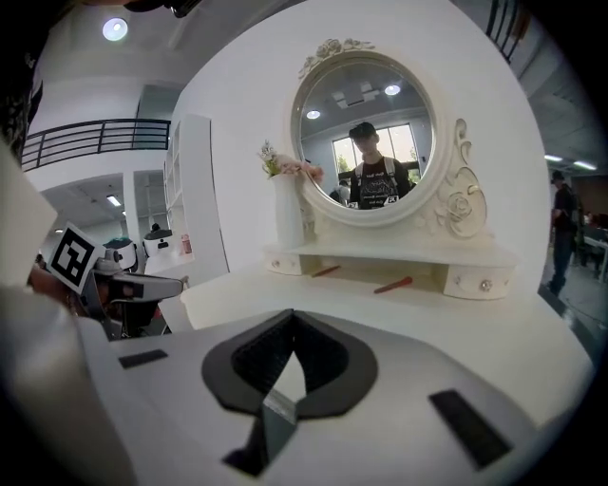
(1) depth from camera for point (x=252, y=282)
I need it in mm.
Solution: 448 mm
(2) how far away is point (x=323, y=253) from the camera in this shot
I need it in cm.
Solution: 38.0 cm
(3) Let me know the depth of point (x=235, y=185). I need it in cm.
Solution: 78.4 cm
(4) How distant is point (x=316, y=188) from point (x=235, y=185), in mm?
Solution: 569 mm
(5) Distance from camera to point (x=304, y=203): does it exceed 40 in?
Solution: no
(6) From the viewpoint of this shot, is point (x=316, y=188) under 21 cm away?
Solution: no
